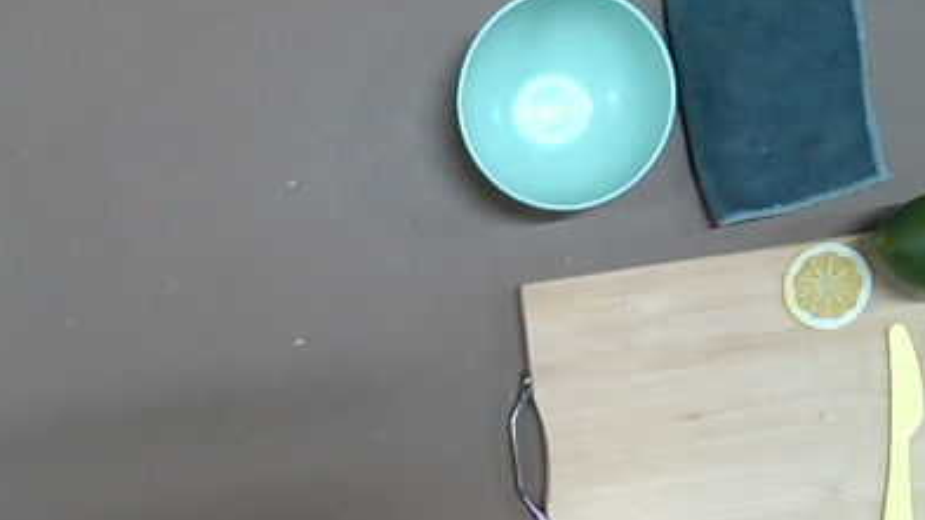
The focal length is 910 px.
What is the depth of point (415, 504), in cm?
65.4
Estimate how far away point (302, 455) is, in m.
0.65
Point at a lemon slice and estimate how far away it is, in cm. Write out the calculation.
Position in the image: (829, 283)
Opposite edges: (784, 285), (872, 285)
Span in pixels = 872 − 784 = 88 px
Real span ≈ 5.9 cm
Distance from the camera = focal length × real span ÷ span in pixels = 910 × 5.9 ÷ 88 = 61.0 cm
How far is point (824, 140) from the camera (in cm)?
60.5
